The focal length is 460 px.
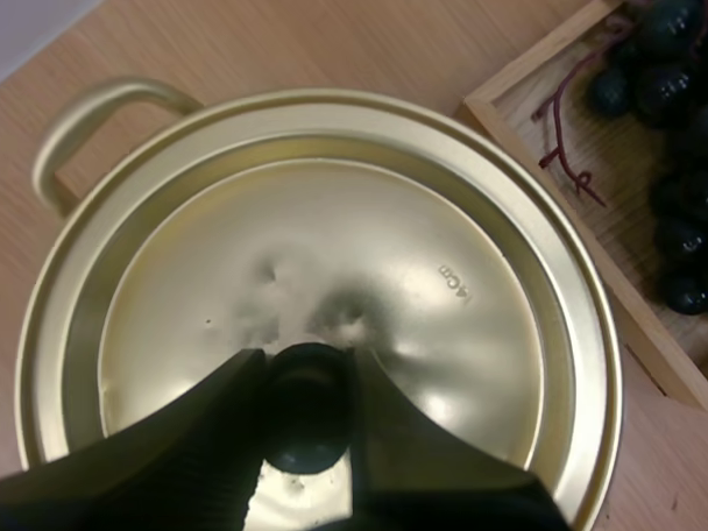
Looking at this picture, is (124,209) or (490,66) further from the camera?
(490,66)

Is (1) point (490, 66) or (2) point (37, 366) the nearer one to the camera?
(2) point (37, 366)

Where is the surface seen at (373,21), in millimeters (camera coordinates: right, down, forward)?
(9, -116, 213)

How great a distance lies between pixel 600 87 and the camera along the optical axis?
185 mm

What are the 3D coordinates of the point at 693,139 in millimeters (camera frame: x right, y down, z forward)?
(117, -43, 152)

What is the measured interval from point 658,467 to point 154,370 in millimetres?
219

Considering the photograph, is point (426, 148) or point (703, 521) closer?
point (426, 148)

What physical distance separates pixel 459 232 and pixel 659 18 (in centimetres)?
11.4

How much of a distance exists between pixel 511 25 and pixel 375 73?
0.225 feet

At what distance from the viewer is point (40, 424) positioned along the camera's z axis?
137 mm

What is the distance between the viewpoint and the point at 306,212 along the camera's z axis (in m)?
0.14

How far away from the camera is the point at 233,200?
14.1cm

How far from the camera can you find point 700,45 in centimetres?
16.1

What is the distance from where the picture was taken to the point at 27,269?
21.6cm

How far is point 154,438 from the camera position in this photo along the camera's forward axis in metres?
0.08

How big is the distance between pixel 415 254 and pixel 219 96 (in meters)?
0.14

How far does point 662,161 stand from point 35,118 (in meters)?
0.29

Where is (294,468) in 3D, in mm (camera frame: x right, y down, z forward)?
(-15, 52, 115)

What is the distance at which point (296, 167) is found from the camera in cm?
14.1

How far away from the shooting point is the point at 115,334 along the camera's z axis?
0.14 m

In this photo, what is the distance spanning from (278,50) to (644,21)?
153 mm
